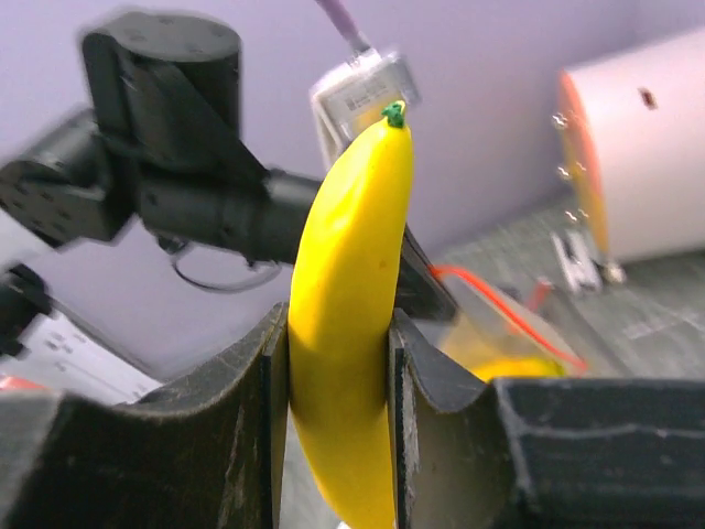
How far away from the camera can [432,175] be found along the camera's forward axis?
700 mm

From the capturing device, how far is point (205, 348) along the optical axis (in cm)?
88.1

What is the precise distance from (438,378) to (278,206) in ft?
0.61

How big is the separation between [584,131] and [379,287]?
42.8 cm

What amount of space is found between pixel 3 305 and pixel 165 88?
0.36m

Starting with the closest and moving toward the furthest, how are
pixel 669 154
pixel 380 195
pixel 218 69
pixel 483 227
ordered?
1. pixel 380 195
2. pixel 218 69
3. pixel 669 154
4. pixel 483 227

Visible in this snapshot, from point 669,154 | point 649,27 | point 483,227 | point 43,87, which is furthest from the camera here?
point 483,227

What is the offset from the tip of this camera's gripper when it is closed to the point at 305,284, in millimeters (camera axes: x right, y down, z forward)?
(-11, -11, -35)

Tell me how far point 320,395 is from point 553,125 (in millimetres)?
682

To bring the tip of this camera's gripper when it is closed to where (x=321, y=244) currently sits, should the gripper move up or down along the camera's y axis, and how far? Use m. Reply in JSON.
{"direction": "up", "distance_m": 0.021}

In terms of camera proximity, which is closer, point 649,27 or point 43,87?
point 43,87

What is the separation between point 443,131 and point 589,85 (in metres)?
0.22

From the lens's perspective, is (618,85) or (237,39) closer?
(237,39)

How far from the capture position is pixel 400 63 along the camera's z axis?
200 millimetres

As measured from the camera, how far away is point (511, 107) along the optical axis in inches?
25.56

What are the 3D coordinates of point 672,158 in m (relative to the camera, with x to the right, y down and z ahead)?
(0.305, -0.101, 0.419)

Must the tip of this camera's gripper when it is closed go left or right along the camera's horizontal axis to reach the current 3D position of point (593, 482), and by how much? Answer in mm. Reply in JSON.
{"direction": "right", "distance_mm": 19}

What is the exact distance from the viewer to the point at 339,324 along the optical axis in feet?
0.38

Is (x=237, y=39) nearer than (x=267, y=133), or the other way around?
(x=237, y=39)

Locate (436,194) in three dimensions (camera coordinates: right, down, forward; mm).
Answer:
(126, -111, 721)

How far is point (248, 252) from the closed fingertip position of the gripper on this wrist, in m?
0.13

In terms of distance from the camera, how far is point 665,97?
1.390ft

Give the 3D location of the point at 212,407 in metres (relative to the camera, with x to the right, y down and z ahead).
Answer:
(-0.022, 0.021, 0.063)

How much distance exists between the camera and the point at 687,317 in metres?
0.51

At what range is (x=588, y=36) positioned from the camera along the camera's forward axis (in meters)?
0.60

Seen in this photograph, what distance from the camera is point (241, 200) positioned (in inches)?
9.77

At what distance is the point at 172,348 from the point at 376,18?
705 millimetres
